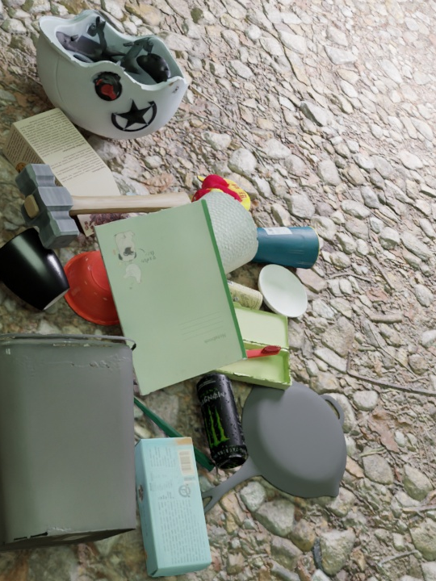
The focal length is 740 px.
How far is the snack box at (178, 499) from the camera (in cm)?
98.4
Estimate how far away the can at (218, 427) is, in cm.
107.9
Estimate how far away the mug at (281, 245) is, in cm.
131.1
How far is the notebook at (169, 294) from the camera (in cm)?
108.8
